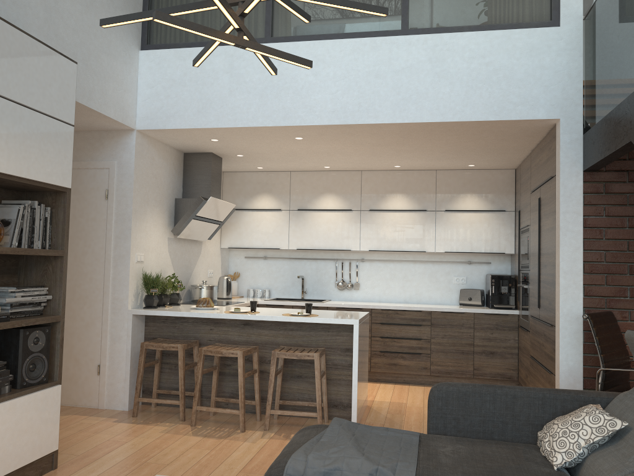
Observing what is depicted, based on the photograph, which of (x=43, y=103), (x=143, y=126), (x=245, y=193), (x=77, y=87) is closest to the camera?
(x=43, y=103)

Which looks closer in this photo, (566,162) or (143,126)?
(566,162)

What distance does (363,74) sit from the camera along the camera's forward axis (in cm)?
440

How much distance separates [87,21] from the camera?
4071 millimetres

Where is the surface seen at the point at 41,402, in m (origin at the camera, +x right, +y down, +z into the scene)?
(-1.58, 0.94, 3.14)

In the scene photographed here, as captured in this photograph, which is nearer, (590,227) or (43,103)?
(43,103)

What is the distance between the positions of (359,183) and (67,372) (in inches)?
143

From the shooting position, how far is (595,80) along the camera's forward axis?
3.92 meters

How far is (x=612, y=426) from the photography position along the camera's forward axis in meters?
2.38

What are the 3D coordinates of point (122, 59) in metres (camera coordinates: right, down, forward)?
(-1.61, -1.48, 4.55)

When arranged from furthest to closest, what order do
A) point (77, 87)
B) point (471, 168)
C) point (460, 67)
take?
point (471, 168)
point (460, 67)
point (77, 87)

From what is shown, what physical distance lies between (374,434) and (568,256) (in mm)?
2200

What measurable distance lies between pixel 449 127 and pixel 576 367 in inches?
80.6

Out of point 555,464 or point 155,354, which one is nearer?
point 555,464

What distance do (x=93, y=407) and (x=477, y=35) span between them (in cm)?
438

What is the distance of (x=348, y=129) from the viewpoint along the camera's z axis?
4577 millimetres

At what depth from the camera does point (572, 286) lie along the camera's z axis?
4004mm

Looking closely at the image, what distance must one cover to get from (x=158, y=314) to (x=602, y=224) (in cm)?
355

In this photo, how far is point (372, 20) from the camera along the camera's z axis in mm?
4456

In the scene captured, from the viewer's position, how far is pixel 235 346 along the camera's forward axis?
4452mm

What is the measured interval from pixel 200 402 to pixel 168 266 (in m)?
1.41

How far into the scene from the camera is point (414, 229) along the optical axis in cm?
631

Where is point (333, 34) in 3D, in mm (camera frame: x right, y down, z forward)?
(134, -1663, 4489)
